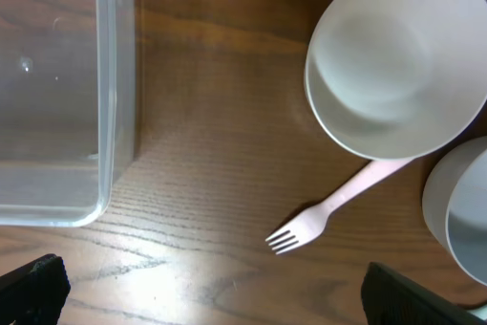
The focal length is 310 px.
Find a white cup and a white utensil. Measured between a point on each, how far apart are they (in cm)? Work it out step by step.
White cup: pixel (471, 192), depth ≈ 25.6 cm
White utensil: pixel (301, 230), depth ≈ 25.8 cm
Difference in the image plane ≈ 14.5 cm
Depth difference = 25.8 - 25.6 = 0.2 cm
Straight-line distance = sqrt(difference in the image plane^2 + depth difference^2) = sqrt(14.5^2 + 0.2^2) = 14.5 cm
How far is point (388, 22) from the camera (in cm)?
23.0
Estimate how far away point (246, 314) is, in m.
0.285
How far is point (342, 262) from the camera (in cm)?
27.3
